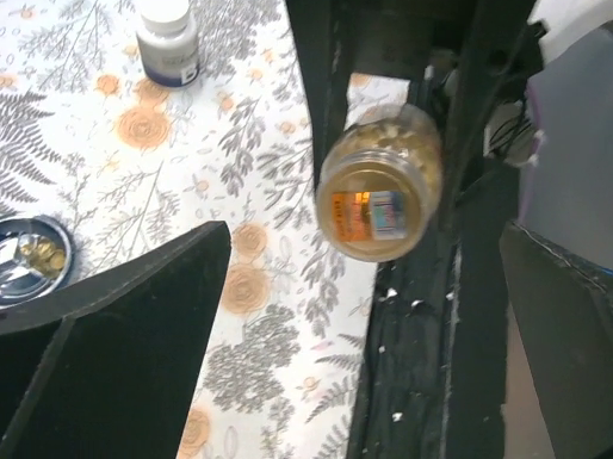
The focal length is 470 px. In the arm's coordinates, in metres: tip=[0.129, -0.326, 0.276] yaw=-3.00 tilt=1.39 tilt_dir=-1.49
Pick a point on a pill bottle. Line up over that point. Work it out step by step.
Pill bottle: pixel (377, 196)
Spot straight below the gripper: (350, 254)
Gap right in the picture ≈ 0.005 m
Gap up in the picture ≈ 0.015 m
Picture right, in the arm's axes = (cos(yaw), sin(yaw)) = (cos(-3.00), sin(-3.00)) = (-0.990, -0.141)
Picture up, in the arm's axes = (-sin(yaw), cos(yaw)) = (0.141, -0.990)
Move = gap right × picture right + gap up × picture up = 0.005 × (-0.990, -0.141) + 0.015 × (0.141, -0.990) = (-0.003, -0.016) m
Target = tip + move = (0.129, -0.326) + (-0.003, -0.016) = (0.126, -0.342) m
Distance to move = √((-0.003)² + (-0.016)²) = 0.016 m
Already lined up (within 0.02 m)? 0.016 < 0.02, so yes
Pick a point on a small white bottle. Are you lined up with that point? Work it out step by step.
Small white bottle: pixel (168, 32)
Spot straight below the gripper: (350, 254)
Gap right in the picture ≈ -0.119 m
Gap up in the picture ≈ 0.230 m
Picture right, in the arm's axes = (cos(yaw), sin(yaw)) = (cos(-3.00), sin(-3.00)) = (-0.990, -0.141)
Picture up, in the arm's axes = (-sin(yaw), cos(yaw)) = (0.141, -0.990)
Move = gap right × picture right + gap up × picture up = -0.119 × (-0.990, -0.141) + 0.230 × (0.141, -0.990) = (0.150, -0.211) m
Target = tip + move = (0.129, -0.326) + (0.150, -0.211) = (0.279, -0.537) m
Distance to move = √(0.150² + (-0.211)²) = 0.259 m
Lined up (within 0.02 m)? 0.259 ≥ 0.02, so no
